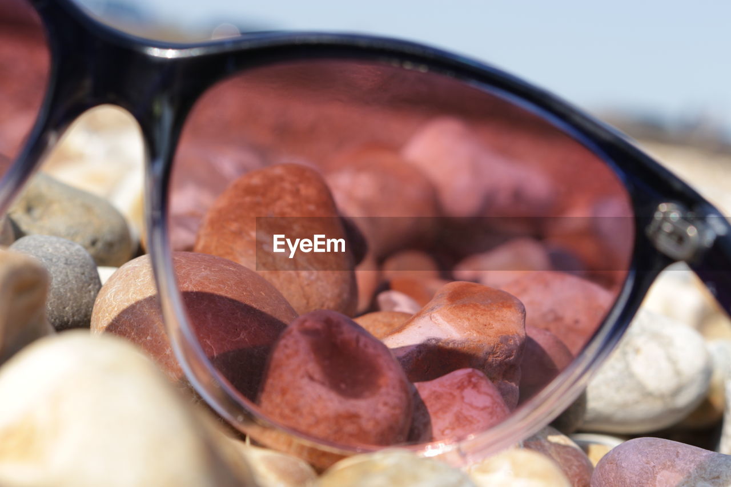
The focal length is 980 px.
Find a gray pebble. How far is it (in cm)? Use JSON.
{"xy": [73, 218], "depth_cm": 14.8}
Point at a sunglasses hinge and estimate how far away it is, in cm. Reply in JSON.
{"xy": [679, 232], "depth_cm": 10.8}
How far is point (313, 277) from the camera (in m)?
0.129
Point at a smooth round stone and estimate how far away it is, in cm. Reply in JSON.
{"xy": [210, 310], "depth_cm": 11.3}
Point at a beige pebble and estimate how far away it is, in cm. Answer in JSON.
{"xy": [465, 336], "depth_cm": 11.6}
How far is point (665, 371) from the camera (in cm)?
14.8
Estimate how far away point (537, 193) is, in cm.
18.0
